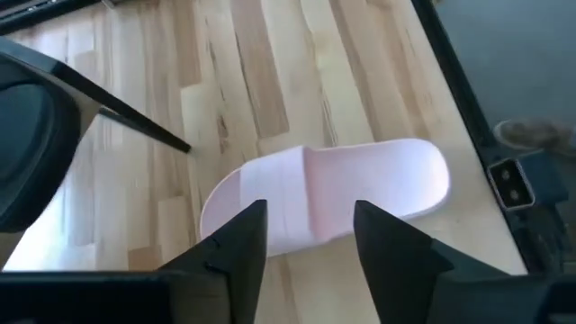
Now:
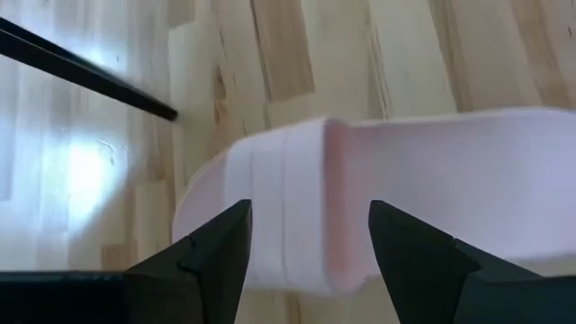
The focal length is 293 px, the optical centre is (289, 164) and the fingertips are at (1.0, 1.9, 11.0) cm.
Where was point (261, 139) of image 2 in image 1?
[264, 160]
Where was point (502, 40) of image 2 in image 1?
[395, 102]
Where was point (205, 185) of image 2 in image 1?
[222, 194]
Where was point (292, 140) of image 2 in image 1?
[285, 160]
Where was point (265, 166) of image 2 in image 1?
[268, 177]
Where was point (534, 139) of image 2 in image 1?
[411, 154]
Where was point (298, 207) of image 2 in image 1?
[293, 198]
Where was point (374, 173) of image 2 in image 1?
[332, 177]
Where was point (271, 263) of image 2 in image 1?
[277, 231]
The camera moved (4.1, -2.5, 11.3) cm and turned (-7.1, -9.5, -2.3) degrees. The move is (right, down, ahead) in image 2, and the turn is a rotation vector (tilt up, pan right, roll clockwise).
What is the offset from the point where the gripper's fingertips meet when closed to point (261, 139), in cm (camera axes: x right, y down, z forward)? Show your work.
Match in image 1: (264, 160)
Lens distortion: small
With the camera's turn undone = (264, 160) rotated by (7.1, 9.5, 2.3) degrees = (314, 123)
Disparity in x = 314 - 261 = 53 px
Pixels from centre = 314 - 289 = 25 px
Depth = (focal length × move right - pixels from centre × move ahead) / disparity = (293 × 4.1 - 25 × 11.3) / 53 = (1201.3 - 282.5) / 53 = 918.8 / 53 = 17.3 cm
Right of the camera = (x - centre x) × depth / focal length = (261 - 289) × 17.3 / 293 = -1.7 cm
Down from the camera = (y - centre y) × depth / focal length = (139 - 164) × 17.3 / 293 = -1.5 cm
From the fingertips = (right, down, depth) - fingertips = (-1.7, -1.5, 17.3) - (1.0, 1.9, 11.0) = (-2.7, -3.4, 6.3) cm
Would the fingertips close on that exact spot? no
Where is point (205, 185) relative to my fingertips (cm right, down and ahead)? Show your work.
Match in image 1: (222, 194)
Lens distortion: small
With the camera's turn undone = (222, 194) rotated by (7.1, 9.5, 2.3) degrees = (272, 156)
Disparity in x = 272 - 205 = 67 px
Pixels from centre = 272 - 289 = -17 px
Depth = (focal length × move right - pixels from centre × move ahead) / disparity = (293 × 4.1 - (-17) × 11.3) / 67 = (1201.3 - (-192.1)) / 67 = 1393.4 / 67 = 20.8 cm
Right of the camera = (x - centre x) × depth / focal length = (205 - 289) × 20.8 / 293 = -6.0 cm
Down from the camera = (y - centre y) × depth / focal length = (185 - 164) × 20.8 / 293 = 1.5 cm
From the fingertips = (right, down, depth) - fingertips = (-6.0, 1.5, 20.8) - (1.0, 1.9, 11.0) = (-7.0, -0.4, 9.8) cm
Would the fingertips close on that exact spot? no
